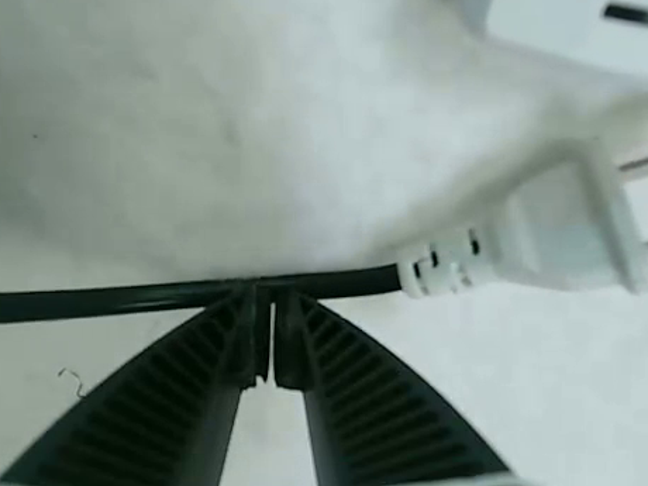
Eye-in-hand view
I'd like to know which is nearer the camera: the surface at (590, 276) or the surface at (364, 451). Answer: the surface at (364, 451)
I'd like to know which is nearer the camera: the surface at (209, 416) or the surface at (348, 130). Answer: the surface at (209, 416)
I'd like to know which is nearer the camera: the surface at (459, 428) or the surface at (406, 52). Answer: the surface at (459, 428)
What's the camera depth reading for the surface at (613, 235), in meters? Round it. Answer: 0.13 m
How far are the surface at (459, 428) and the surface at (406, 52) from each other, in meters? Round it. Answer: 0.08 m
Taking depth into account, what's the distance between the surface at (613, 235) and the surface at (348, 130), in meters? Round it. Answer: 0.06 m
